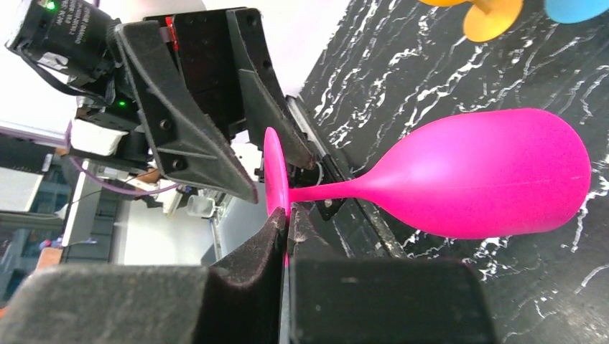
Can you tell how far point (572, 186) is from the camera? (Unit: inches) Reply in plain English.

Measured from the camera, point (572, 186) is 6 in away.

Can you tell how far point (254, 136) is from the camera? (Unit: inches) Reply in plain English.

Measured from the camera, point (254, 136) is 10 in away.

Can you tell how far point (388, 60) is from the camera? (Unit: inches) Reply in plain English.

Measured from the camera, point (388, 60) is 22 in away.

